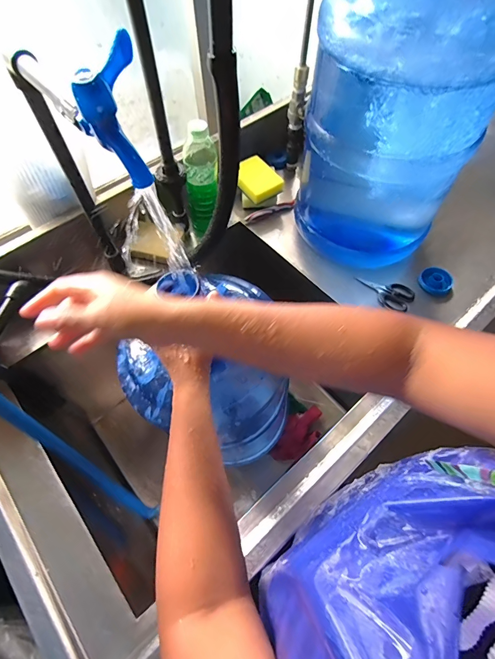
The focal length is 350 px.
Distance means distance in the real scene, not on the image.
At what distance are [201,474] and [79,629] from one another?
0.896 feet

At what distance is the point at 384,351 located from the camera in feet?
0.96

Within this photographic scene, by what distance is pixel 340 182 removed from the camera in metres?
0.64

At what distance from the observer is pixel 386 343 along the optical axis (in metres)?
0.29

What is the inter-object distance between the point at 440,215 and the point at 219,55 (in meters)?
0.60

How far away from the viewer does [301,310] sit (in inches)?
12.35

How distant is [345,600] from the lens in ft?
0.63

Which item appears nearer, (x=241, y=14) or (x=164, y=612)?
(x=164, y=612)

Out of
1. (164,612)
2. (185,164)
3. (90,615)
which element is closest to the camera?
(164,612)

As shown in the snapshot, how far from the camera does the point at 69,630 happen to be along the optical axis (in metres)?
0.41

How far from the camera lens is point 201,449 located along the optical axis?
350 mm

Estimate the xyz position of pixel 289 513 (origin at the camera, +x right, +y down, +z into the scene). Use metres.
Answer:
(0.056, 0.248, 0.466)

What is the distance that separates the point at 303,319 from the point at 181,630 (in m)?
0.26

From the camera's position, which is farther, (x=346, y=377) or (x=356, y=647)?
(x=346, y=377)

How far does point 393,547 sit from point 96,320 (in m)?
0.27

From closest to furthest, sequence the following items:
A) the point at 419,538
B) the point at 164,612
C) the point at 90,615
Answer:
the point at 419,538 → the point at 164,612 → the point at 90,615

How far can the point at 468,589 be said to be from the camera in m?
0.16

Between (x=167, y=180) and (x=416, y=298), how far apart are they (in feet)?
1.59

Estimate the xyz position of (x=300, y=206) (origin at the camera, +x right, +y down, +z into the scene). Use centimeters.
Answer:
(10.2, -23.8, 66.6)

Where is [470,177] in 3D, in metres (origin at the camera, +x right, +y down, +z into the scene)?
(0.519, -0.354, 0.806)

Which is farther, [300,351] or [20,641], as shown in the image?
[20,641]

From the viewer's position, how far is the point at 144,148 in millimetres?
747

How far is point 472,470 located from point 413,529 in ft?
0.17
